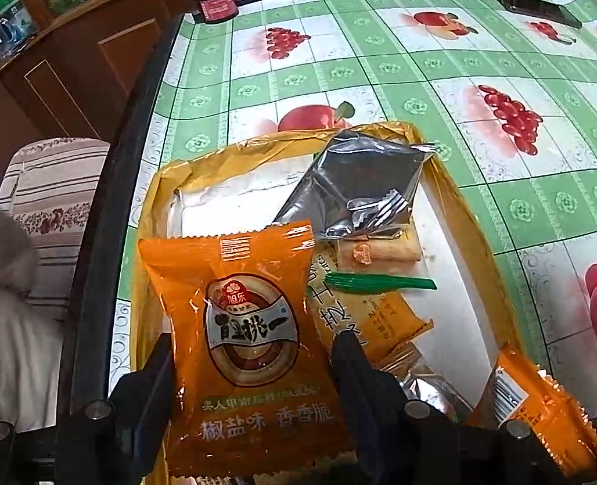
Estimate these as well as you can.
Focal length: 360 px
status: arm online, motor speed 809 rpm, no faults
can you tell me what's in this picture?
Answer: a gripper with dark jaws is around a snack packet above a shallow box of other wrapped snacks, on a table with a fruit-patterned cover.
Determine the additional camera distance of the green fruit-print cloth at (535,128) over the yellow tray at (467,216). Answer in a sentence.
Answer: Along the optical axis, the green fruit-print cloth at (535,128) is offset behind the yellow tray at (467,216) by 76 millimetres.
Report the depth value at pixel (510,100). Answer in a sentence.
Answer: Pixel (510,100) has a depth from the camera of 286 millimetres.
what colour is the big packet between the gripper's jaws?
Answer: orange
Compare the depth of the orange snack packet at (244,344) and the silver packet at (354,193); which is closer to the camera? Answer in a sentence.
Answer: In the depth comparison of the orange snack packet at (244,344) and the silver packet at (354,193), the closer one is the orange snack packet.
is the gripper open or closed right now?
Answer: it's open, with its jaws apart on either side of a packet.
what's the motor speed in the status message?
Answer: 809 rpm
